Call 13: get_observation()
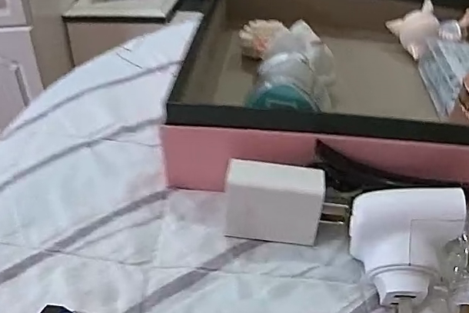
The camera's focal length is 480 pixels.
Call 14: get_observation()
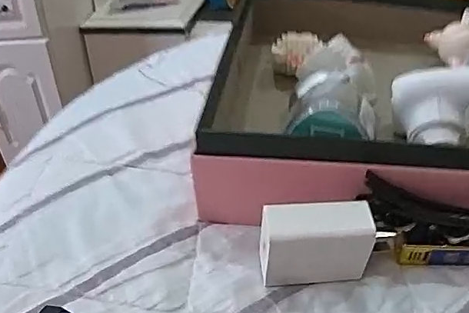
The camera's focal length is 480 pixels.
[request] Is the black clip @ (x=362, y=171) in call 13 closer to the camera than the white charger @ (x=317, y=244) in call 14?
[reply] No
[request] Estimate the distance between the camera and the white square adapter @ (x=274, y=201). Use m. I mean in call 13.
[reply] 0.237 m
